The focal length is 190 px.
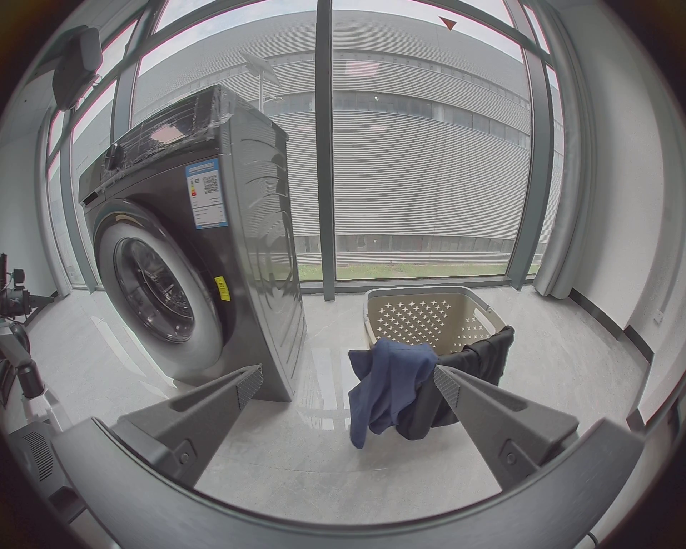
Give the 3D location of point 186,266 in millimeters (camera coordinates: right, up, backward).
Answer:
(-260, 12, -253)

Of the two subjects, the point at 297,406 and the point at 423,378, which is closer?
the point at 423,378

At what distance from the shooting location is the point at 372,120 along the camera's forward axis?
2.657ft

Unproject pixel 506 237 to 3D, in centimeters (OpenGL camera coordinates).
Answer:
(125.5, 28.4, -113.2)

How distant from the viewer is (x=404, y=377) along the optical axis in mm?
319

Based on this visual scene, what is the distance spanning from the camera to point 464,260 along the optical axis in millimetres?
1212

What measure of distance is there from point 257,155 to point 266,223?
15.4 centimetres

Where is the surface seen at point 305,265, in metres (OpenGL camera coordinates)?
(-0.238, 0.054, -1.156)

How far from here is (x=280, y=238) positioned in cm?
51.1

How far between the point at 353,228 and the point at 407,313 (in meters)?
0.650

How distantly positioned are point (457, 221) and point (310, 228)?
936 millimetres

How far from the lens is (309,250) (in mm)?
1108

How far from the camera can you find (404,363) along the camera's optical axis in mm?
318

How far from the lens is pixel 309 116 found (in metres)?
0.757

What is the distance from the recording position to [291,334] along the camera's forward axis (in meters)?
0.594

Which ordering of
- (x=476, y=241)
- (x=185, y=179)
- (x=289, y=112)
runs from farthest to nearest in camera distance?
(x=476, y=241) → (x=289, y=112) → (x=185, y=179)

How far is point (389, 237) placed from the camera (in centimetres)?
111.9

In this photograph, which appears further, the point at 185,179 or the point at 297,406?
the point at 297,406

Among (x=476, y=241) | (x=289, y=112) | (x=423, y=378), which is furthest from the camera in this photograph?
(x=476, y=241)

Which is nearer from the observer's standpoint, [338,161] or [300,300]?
[300,300]

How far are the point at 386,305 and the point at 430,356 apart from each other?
10.69 inches

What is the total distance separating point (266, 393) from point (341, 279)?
83.8cm

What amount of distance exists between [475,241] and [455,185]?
0.433 meters
